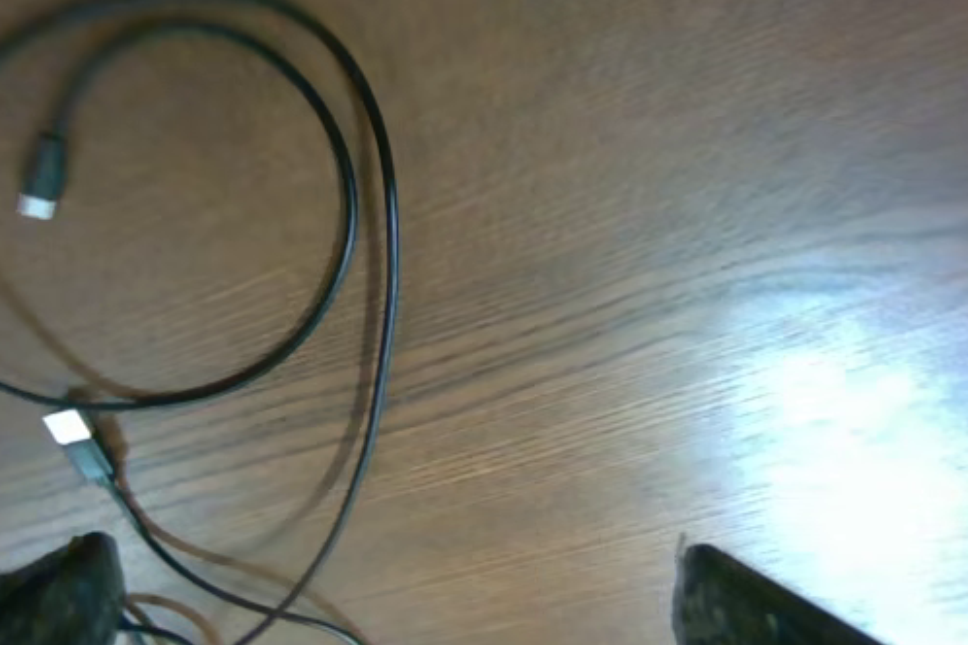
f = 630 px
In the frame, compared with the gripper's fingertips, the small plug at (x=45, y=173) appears higher.
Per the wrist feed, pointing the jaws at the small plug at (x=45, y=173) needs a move up.
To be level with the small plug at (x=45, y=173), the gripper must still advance 132 millimeters.
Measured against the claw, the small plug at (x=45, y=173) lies left.
